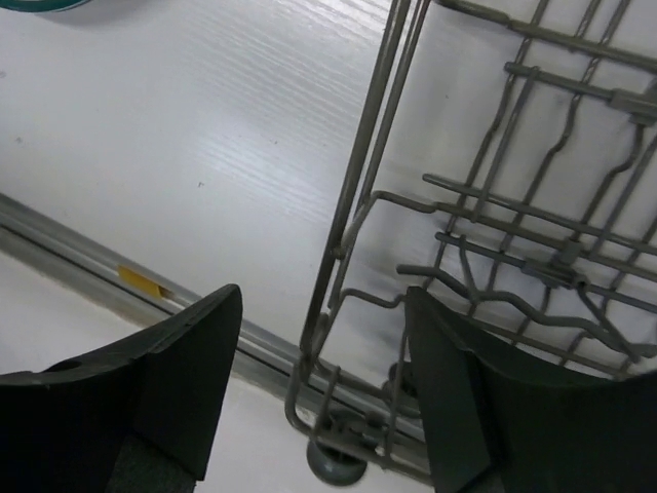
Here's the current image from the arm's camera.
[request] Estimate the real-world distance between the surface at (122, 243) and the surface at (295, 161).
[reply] 13.9 centimetres
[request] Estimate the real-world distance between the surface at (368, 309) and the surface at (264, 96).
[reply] 13.3 centimetres
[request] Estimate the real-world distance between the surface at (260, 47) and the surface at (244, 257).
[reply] 11.8 centimetres
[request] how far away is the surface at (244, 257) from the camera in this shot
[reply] 24.9 centimetres
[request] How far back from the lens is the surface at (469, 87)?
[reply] 18.2 centimetres
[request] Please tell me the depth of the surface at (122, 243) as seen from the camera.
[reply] 26.8 centimetres
